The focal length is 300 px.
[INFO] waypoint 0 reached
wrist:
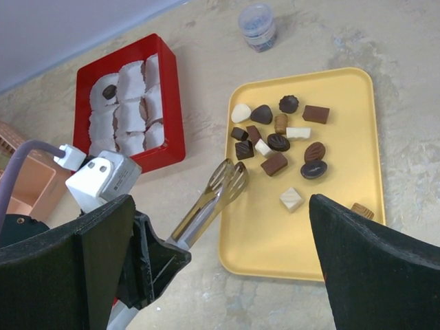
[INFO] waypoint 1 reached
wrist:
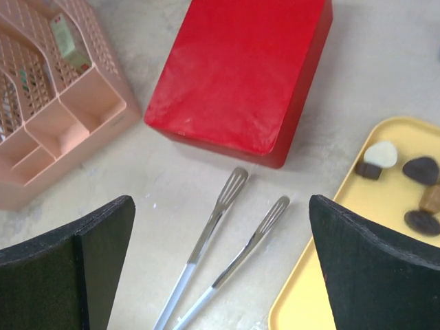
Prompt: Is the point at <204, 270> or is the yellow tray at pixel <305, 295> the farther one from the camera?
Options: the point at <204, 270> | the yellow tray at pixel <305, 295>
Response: the point at <204, 270>

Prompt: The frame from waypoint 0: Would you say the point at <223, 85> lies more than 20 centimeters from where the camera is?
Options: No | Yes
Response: Yes

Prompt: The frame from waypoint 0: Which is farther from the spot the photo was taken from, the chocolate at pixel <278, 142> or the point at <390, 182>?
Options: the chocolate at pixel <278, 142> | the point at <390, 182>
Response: the chocolate at pixel <278, 142>

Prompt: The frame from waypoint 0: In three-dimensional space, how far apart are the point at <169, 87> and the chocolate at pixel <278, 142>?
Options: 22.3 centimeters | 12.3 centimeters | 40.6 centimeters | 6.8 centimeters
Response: 22.3 centimeters

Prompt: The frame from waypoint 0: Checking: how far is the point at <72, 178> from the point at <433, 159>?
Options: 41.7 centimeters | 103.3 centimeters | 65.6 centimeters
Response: 41.7 centimeters

